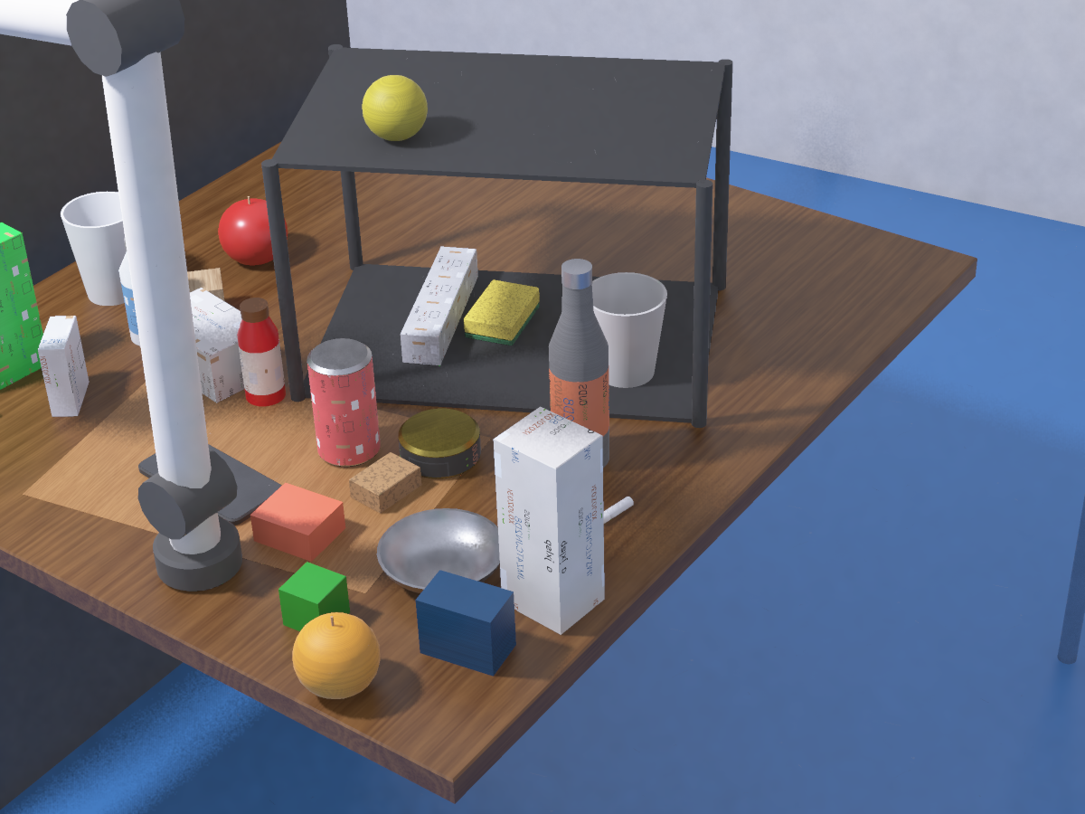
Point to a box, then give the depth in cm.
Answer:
[385,482], 193.2 cm

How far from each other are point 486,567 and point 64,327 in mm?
569

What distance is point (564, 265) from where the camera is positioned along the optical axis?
6.134ft

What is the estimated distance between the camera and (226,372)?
6.858 feet

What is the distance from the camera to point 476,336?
2177 mm

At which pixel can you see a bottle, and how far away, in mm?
(580,356), 1894 mm

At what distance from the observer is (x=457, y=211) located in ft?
8.002

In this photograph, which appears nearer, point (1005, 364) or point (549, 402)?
point (549, 402)

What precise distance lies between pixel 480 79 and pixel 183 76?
0.595 meters

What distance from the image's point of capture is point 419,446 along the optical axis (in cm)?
196.3

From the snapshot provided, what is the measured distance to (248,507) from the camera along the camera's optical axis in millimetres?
1931

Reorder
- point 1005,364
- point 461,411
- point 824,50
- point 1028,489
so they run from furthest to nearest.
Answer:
point 824,50 > point 1005,364 > point 1028,489 > point 461,411

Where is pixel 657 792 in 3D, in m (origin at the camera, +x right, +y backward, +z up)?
(0.161, -2.668, -0.537)

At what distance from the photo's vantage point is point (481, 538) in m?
1.871

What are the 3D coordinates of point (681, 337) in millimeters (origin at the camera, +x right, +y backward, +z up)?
(157, -2171, 78)

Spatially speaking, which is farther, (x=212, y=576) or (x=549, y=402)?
(x=549, y=402)

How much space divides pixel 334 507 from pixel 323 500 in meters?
0.017

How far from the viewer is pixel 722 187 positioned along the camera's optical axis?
2.184 meters

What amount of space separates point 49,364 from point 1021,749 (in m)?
1.478
